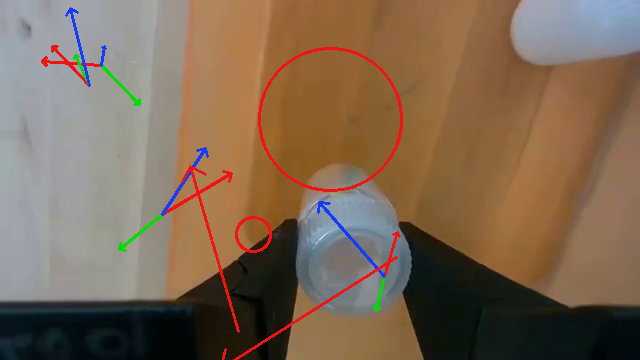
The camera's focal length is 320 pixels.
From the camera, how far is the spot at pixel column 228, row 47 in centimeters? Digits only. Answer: 14.4
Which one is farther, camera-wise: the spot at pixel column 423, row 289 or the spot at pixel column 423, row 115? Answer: spot at pixel column 423, row 115
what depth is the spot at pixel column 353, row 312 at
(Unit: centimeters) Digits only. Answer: 9.4
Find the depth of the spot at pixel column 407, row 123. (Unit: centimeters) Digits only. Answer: 15.4
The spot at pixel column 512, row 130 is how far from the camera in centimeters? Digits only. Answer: 15.6
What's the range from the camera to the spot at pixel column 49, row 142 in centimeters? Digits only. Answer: 15.2
